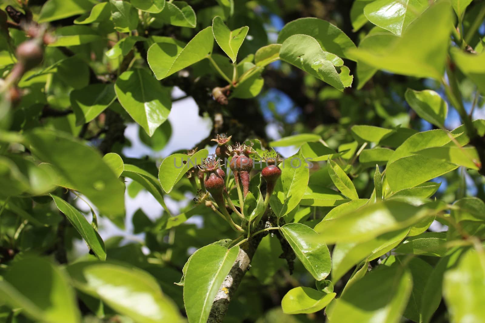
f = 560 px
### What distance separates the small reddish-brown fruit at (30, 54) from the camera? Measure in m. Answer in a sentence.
Measured from the camera, the small reddish-brown fruit at (30, 54) is 0.206 metres away.

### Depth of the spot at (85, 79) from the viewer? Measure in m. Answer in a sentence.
Measured from the camera, the spot at (85, 79) is 0.382 metres away.

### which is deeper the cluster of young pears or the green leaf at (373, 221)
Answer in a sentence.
Between the cluster of young pears and the green leaf at (373, 221), the object deeper in the scene is the cluster of young pears.

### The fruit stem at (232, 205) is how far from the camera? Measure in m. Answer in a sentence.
The fruit stem at (232, 205) lies at roughly 0.290 metres from the camera.

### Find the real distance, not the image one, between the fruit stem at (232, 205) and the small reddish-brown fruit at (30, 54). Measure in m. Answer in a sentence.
distance from the fruit stem at (232, 205) to the small reddish-brown fruit at (30, 54) is roughly 0.127 metres

